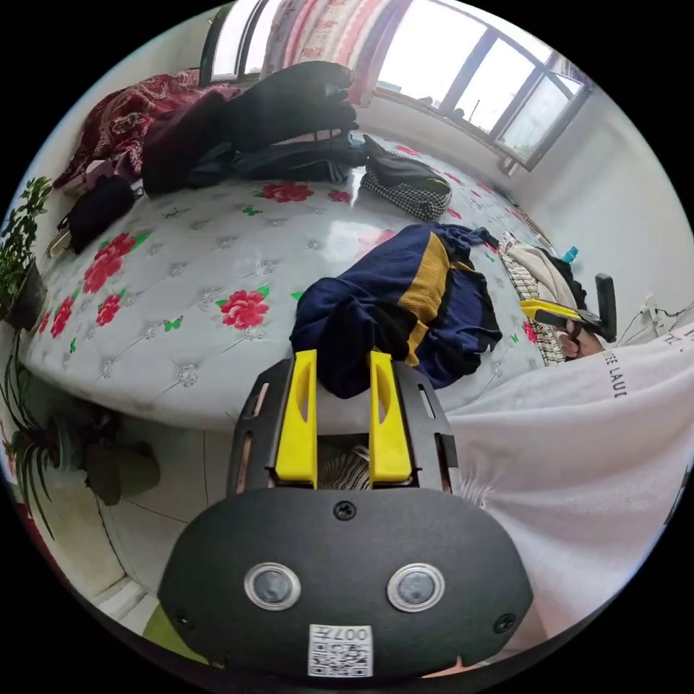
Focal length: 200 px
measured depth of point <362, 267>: 36.7 cm
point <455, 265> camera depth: 45.8 cm
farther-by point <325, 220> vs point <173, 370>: 18.8 cm
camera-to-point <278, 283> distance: 32.9 cm
